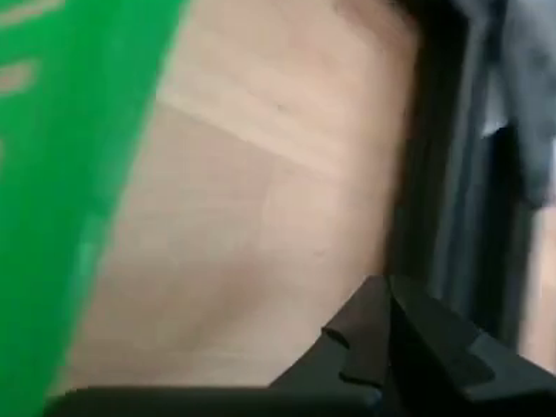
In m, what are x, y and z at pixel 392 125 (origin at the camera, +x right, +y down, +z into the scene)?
(0.036, -0.026, 0.142)

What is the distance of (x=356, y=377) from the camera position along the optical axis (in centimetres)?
5.9

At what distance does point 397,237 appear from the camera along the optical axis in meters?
0.138

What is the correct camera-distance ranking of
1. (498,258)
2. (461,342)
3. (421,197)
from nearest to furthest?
(461,342) → (421,197) → (498,258)

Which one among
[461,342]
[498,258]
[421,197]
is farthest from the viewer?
[498,258]

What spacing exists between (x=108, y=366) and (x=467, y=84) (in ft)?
0.404

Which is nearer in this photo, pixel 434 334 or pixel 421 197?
pixel 434 334

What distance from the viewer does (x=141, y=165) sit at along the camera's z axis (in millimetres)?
92

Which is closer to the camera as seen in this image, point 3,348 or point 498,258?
point 3,348

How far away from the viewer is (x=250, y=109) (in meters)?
0.109

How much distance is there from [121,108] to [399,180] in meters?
0.087

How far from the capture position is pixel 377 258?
0.136 metres

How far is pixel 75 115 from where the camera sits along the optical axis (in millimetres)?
84

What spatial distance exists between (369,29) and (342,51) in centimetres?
1.5

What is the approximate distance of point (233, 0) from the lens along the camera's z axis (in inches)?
4.17

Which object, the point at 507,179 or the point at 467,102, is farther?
the point at 507,179

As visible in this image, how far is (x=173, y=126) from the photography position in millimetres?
97

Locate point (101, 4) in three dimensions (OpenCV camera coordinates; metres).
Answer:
(-0.030, -0.035, 0.085)

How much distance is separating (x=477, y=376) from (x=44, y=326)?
0.068 m

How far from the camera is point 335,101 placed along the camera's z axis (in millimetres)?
127

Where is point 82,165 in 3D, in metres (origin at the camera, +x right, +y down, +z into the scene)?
(-0.033, -0.007, 0.085)

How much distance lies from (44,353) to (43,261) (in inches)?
0.59

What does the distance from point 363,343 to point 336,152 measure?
6.9cm
